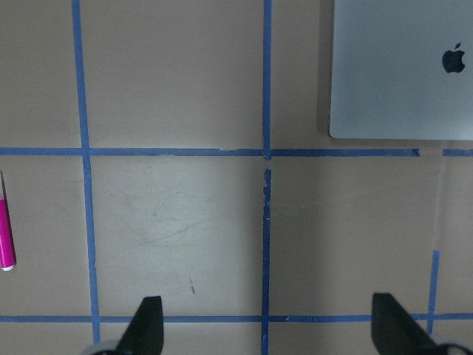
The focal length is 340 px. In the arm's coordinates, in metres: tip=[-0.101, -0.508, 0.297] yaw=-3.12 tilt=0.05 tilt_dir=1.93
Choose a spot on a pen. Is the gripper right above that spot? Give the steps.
Pen: at (7, 251)
Spot straight below the gripper: (244, 187)
Offset right in the picture ≈ -0.322 m
Offset up in the picture ≈ -0.084 m
Picture right, in the arm's axes = (cos(yaw), sin(yaw)) = (cos(-3.12), sin(-3.12)) = (-1.000, -0.022)
Picture up, in the arm's axes = (-sin(yaw), cos(yaw)) = (0.022, -1.000)
Move = offset right × picture right + offset up × picture up = -0.322 × (-1.000, -0.022) + (-0.084) × (0.022, -1.000) = (0.320, 0.091) m
New position = tip + move = (-0.101, -0.508) + (0.320, 0.091) = (0.219, -0.417) m
Length of the move = √(0.320² + 0.091²) = 0.333 m
Lined up (within 0.02 m)? 0.333 ≥ 0.02, so no
